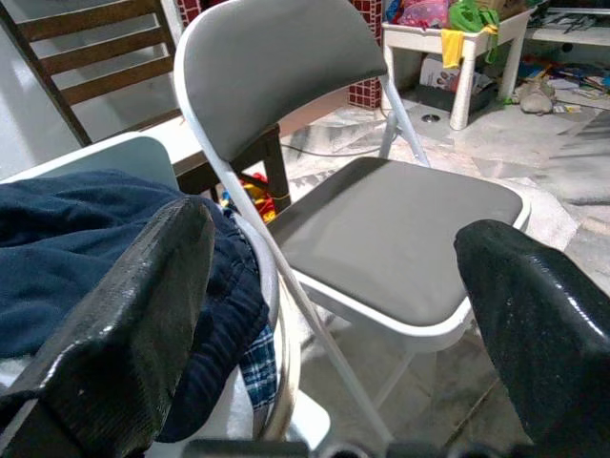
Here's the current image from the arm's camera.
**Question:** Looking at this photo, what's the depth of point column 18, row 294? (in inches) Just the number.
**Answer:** 8.9

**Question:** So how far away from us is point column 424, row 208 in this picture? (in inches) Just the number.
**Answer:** 27.1

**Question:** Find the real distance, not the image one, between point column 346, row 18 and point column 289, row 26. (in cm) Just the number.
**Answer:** 14.0

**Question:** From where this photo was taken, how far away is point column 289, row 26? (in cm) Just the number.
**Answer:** 64.5

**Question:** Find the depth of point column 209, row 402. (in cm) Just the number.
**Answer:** 23.6

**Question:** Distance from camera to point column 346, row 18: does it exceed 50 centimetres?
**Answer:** yes

